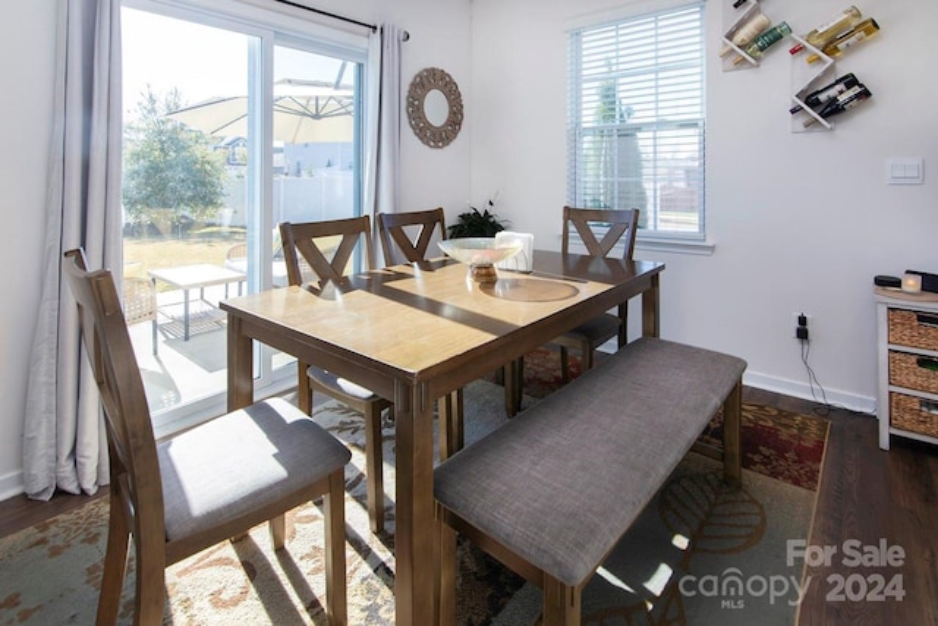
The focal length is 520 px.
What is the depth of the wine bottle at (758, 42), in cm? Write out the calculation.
Opposite edges: (734, 65), (788, 24)
Actual span ≈ 34.6 cm
Span in pixels = √((788 - 734)² + (65 - 24)²) = 68 px
Distance = focal length · actual span / span in pixels = 520 · 34.6 / 68 = 264.6 cm
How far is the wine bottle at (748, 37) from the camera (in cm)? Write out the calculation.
Opposite edges: (721, 56), (766, 15)
Actual span ≈ 31.5 cm
Span in pixels = √((766 - 721)² + (56 - 15)²) = 61 px
Distance = focal length · actual span / span in pixels = 520 · 31.5 / 61 = 268.5 cm
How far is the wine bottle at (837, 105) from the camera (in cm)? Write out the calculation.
Opposite edges: (803, 124), (868, 88)
Actual span ≈ 35.2 cm
Span in pixels = √((868 - 803)² + (124 - 88)²) = 74 px
Distance = focal length · actual span / span in pixels = 520 · 35.2 / 74 = 247.4 cm
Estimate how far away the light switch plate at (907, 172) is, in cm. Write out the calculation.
Opposite edges: (885, 171), (924, 171)
Actual span ≈ 17.9 cm
Span in pixels = 924 - 885 = 39 px
Distance = focal length · actual span / span in pixels = 520 · 17.9 / 39 = 238.7 cm
